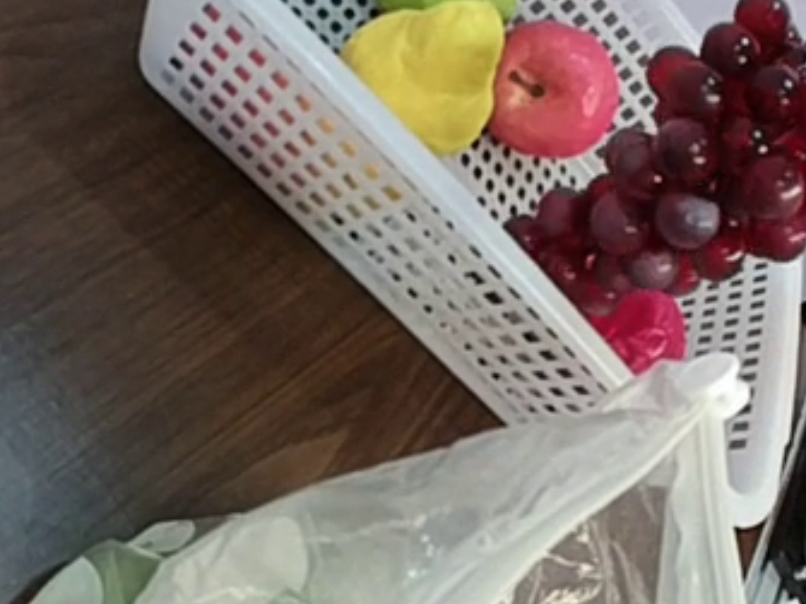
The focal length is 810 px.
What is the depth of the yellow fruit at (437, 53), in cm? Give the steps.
Real span ~ 5.8 cm
Opposite edges: (396, 13), (492, 108)
Apparent span = sqrt((492 - 396)**2 + (108 - 13)**2) = 135 px
Distance from the camera = focal length * real span / apparent span = 810 * 5.8 / 135 = 34.8 cm
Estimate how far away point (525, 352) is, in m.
0.298
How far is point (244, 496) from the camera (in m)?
0.287
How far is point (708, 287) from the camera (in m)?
0.425
